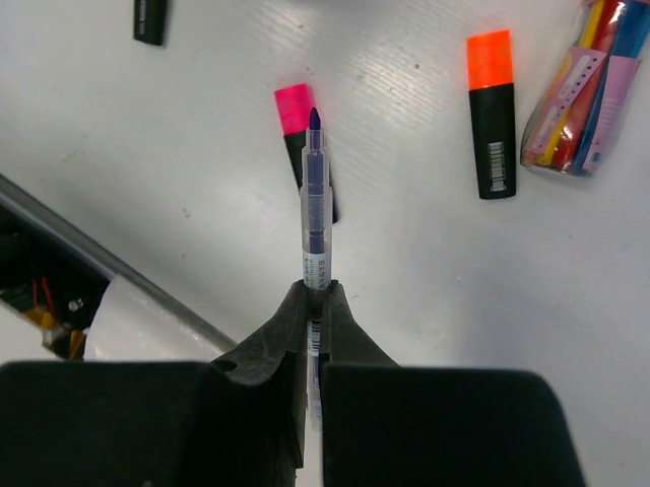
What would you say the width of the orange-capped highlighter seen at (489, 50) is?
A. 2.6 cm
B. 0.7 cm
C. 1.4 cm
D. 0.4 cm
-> A
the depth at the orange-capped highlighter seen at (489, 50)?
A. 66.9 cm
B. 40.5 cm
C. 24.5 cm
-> C
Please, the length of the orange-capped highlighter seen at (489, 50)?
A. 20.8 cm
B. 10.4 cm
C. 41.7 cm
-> B
